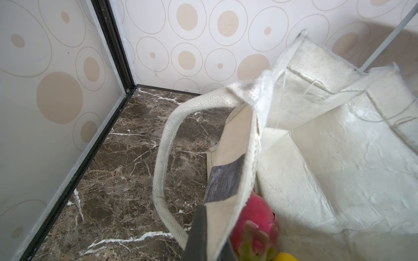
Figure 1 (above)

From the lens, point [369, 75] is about 156 millimetres away.
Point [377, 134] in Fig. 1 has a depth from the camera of 185 millimetres.
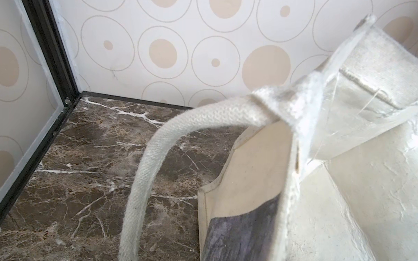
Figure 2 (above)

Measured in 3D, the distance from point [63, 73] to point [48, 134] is 122 millimetres.
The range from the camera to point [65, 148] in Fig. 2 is 427 millimetres.
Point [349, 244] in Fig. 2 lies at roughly 274 millimetres from the camera.
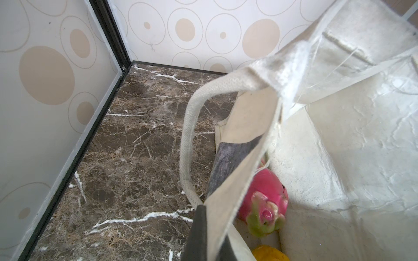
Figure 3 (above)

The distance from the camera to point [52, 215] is 266 millimetres.
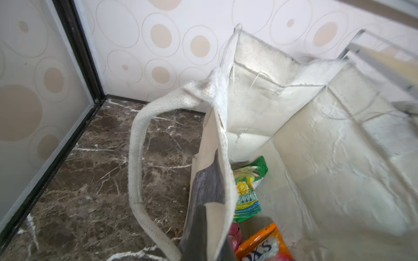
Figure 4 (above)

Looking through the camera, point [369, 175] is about 179 millimetres away.
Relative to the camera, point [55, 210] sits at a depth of 293 millimetres.
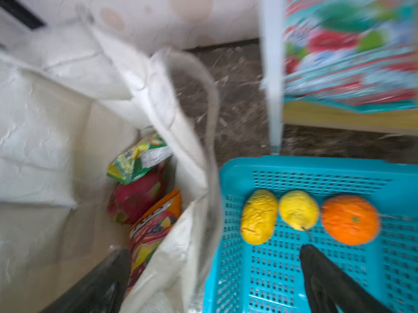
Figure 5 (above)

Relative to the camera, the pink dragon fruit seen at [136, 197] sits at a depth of 316 millimetres.
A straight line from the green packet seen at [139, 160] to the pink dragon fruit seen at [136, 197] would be 65 millimetres long.
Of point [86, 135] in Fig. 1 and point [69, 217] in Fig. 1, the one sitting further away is point [86, 135] in Fig. 1.
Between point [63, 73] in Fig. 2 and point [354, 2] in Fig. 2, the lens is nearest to point [354, 2] in Fig. 2.
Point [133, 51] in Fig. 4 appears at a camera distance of 437 millimetres.
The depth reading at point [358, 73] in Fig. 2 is 160 millimetres.
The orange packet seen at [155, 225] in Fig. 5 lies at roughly 283 millimetres from the camera.
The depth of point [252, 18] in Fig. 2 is 463 millimetres.
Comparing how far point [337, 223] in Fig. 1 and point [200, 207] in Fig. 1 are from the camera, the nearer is point [200, 207] in Fig. 1.
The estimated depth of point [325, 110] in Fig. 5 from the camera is 174 millimetres.
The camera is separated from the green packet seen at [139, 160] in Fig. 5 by 302 millimetres.
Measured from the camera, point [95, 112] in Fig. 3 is 423 millimetres away.
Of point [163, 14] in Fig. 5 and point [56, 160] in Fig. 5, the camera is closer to point [56, 160] in Fig. 5.
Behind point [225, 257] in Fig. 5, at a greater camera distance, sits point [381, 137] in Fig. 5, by 39 millimetres.
